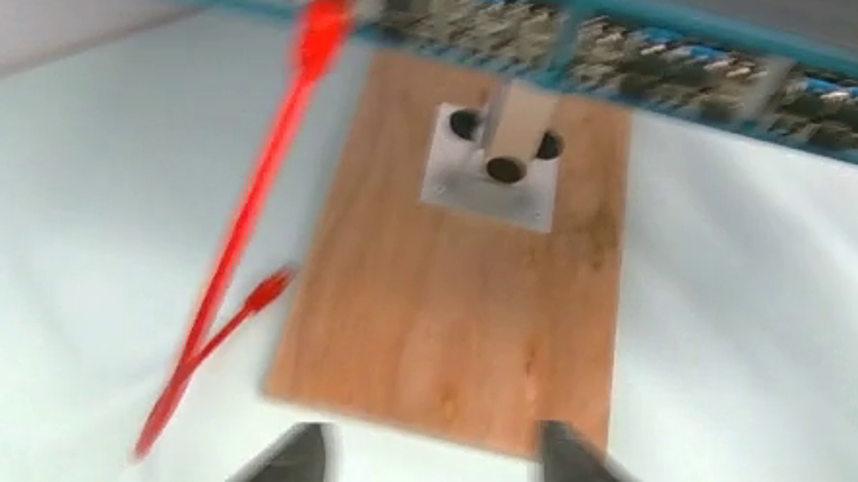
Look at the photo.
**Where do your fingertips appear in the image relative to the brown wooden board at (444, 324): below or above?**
Below.

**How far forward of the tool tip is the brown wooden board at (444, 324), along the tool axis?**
About 255 mm.

